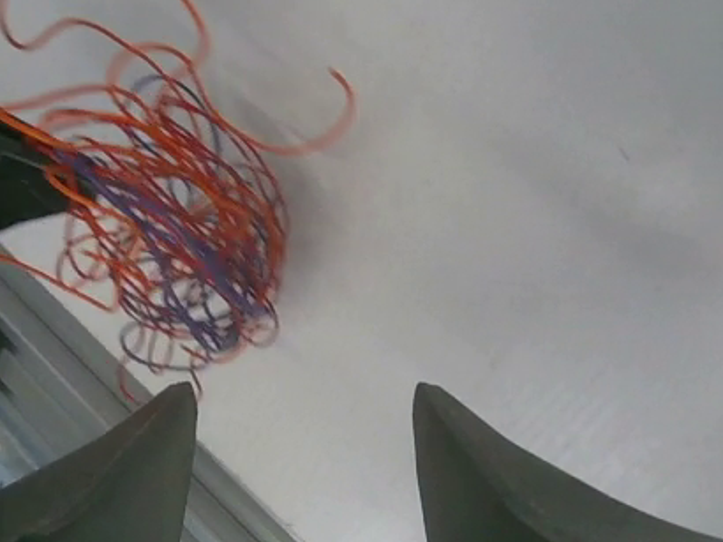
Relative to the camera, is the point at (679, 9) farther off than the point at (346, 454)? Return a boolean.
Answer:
False
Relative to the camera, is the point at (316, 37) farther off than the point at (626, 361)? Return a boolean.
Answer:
True
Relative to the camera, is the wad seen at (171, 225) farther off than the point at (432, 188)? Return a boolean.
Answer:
False
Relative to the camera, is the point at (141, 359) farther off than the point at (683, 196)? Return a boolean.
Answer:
True
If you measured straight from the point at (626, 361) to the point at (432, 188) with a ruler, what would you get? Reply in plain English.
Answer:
Just about 9.9 centimetres.
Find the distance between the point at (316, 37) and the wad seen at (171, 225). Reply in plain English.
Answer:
Around 12.0 centimetres, point to point.
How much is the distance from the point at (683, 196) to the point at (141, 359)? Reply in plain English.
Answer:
It comes to 26.9 centimetres.
